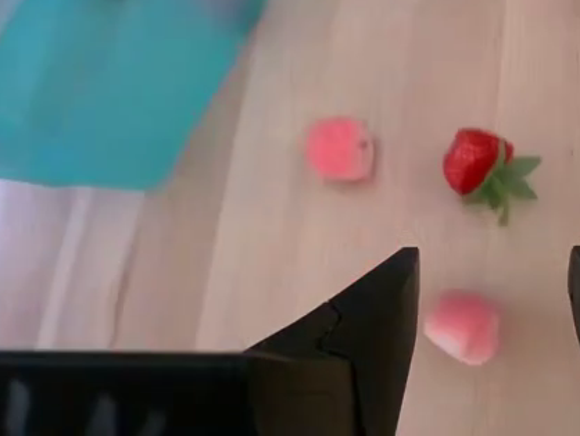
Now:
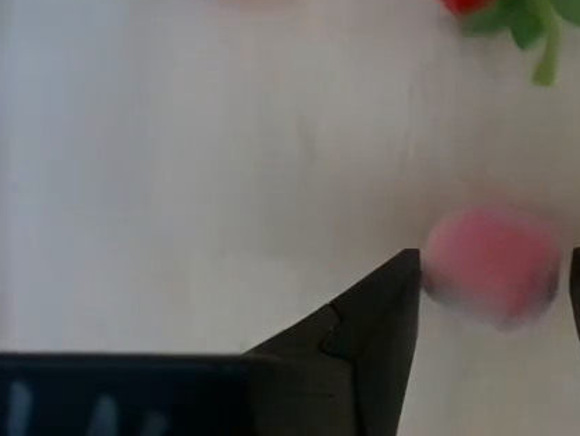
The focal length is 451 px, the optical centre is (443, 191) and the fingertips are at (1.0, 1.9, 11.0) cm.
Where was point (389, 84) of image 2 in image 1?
[424, 232]
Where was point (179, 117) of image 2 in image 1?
[308, 255]
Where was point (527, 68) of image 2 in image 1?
[495, 219]
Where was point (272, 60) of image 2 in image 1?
[361, 223]
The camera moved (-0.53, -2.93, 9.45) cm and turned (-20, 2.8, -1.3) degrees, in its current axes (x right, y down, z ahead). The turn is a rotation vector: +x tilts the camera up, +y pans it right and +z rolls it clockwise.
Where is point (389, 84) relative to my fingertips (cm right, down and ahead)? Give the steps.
In image 1: (424, 232)
Lens distortion: small
With the camera's turn undone = (424, 232) rotated by (20, -2.8, 1.3) degrees = (402, 71)
Parallax in x = 402 − 389 = 13 px
Pixels from centre = 402 − 443 = -41 px
Depth = (focal length × move right − pixels from centre × move ahead) / parallax = (451 × (-0.53) − (-41) × 9.45) / 13 = (-239.03 − (-387.45)) / 13 = 148.42 / 13 = 11.4 cm
Right of the camera = (x − centre x) × depth / focal length = (389 − 443) × 11.4 / 451 = -1.4 cm
Down from the camera = (y − centre y) × depth / focal length = (84 − 191) × 11.4 / 451 = -2.7 cm
From the fingertips = (right, down, depth) − fingertips = (-1.4, -2.7, 11.4) − (1.0, 1.9, 11.0) = (-2.4, -4.6, 0.4) cm
Between the fingers? no
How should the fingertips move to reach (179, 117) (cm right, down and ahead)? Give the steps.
In image 1: (308, 255)
Lens distortion: small
With the camera's turn undone = (308, 255) rotated by (20, -2.8, 1.3) degrees = (282, 92)
Parallax in x = 282 − 179 = 103 px
Pixels from centre = 282 − 443 = -161 px
Depth = (focal length × move right − pixels from centre × move ahead) / parallax = (451 × (-0.53) − (-161) × 9.45) / 103 = (-239.03 − (-1521.45)) / 103 = 1282.42 / 103 = 12.5 cm
Right of the camera = (x − centre x) × depth / focal length = (179 − 443) × 12.5 / 451 = -7.3 cm
Down from the camera = (y − centre y) × depth / focal length = (117 − 191) × 12.5 / 451 = -2.1 cm
From the fingertips = (right, down, depth) − fingertips = (-7.3, -2.1, 12.5) − (1.0, 1.9, 11.0) = (-8.3, -4.0, 1.5) cm
Between the fingers? no
